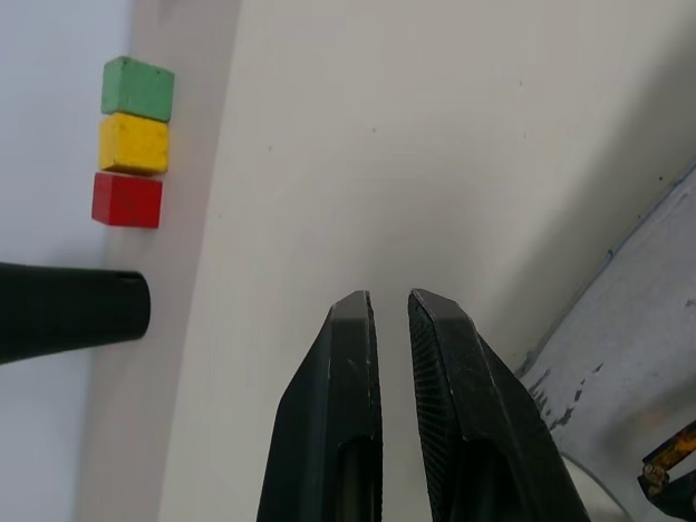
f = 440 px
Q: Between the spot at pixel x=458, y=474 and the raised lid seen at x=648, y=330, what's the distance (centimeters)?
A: 8.6 centimeters
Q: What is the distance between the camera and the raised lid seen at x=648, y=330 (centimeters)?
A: 11.7 centimeters
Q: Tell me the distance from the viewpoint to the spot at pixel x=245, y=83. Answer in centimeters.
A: 28.8 centimeters
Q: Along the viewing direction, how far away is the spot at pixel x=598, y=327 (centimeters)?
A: 12.4 centimeters
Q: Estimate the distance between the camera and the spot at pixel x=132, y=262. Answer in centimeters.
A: 42.5 centimeters
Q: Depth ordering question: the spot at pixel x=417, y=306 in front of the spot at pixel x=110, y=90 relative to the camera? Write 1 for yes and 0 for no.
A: 1
